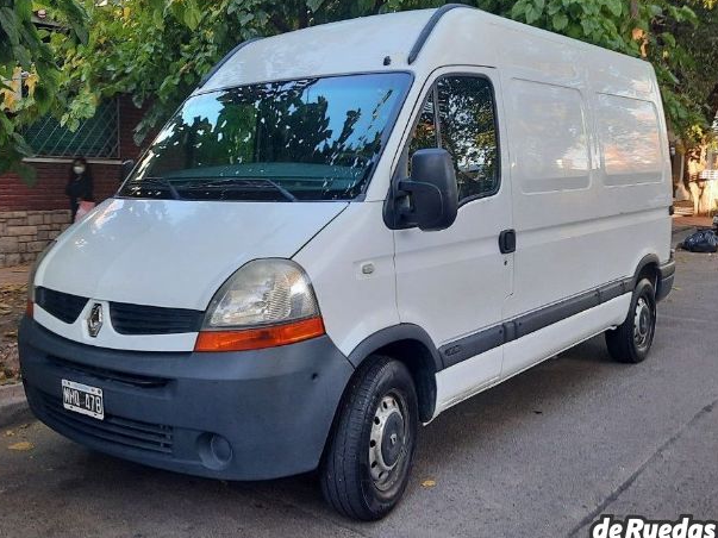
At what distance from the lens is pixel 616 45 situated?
7.21 metres

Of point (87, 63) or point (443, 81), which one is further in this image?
point (87, 63)

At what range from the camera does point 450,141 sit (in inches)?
168

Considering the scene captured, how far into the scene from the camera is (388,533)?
367cm

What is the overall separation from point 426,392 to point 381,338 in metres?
0.58

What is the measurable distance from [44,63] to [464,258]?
2877 millimetres

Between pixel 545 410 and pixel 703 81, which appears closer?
pixel 545 410

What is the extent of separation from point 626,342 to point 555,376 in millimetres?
704

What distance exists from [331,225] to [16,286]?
22.2 feet

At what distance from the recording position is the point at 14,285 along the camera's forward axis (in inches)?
361

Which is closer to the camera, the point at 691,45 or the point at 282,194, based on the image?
the point at 282,194

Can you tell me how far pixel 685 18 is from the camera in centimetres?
831

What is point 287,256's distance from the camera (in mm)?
3337

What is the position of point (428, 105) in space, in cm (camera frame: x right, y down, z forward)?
(35, -84, 410)

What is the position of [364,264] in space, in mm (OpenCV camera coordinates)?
(27, -19, 3581)

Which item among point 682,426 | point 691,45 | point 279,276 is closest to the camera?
point 279,276

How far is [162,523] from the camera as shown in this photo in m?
3.75

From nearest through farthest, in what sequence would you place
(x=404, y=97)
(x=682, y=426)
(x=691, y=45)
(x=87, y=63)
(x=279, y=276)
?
1. (x=279, y=276)
2. (x=404, y=97)
3. (x=682, y=426)
4. (x=87, y=63)
5. (x=691, y=45)

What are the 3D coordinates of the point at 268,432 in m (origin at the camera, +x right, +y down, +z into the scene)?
(-0.37, 0.67, 3.28)

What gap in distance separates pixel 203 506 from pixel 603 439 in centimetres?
247

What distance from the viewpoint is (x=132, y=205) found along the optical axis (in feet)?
13.7

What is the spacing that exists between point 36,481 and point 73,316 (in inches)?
44.8

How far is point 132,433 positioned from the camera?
349 centimetres
